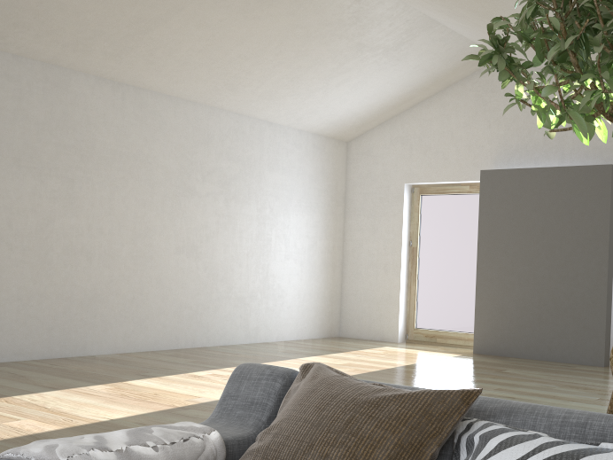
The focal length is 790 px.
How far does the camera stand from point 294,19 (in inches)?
309

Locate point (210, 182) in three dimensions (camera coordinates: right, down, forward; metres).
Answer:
(-1.10, -0.55, 9.18)

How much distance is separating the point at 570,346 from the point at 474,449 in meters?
7.67

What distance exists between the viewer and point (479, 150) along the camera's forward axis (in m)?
9.92

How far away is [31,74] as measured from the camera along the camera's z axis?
7446 millimetres

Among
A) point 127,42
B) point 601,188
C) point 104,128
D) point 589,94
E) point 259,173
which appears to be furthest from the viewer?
point 259,173

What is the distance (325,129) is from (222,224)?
2207 mm

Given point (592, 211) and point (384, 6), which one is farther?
point (592, 211)

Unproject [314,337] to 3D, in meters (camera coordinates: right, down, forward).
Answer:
(0.12, 1.46, 10.68)

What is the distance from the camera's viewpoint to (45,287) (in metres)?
7.54

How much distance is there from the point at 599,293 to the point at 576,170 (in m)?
1.42

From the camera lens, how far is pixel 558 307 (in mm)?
8796

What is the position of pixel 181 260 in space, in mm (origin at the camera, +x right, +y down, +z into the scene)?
(-1386, 339, 8830)

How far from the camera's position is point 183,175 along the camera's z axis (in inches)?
349

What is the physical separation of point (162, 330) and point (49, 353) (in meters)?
1.38

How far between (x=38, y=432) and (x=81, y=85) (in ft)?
14.3

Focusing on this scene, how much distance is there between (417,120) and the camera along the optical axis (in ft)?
34.6

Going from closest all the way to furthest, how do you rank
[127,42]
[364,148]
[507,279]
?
[127,42]
[507,279]
[364,148]

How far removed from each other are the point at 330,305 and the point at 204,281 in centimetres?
243

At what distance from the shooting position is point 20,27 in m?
6.96

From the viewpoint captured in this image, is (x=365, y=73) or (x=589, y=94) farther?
(x=365, y=73)

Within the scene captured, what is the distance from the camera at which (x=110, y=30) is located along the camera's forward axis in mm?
7314

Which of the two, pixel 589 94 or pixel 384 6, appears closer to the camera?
pixel 589 94
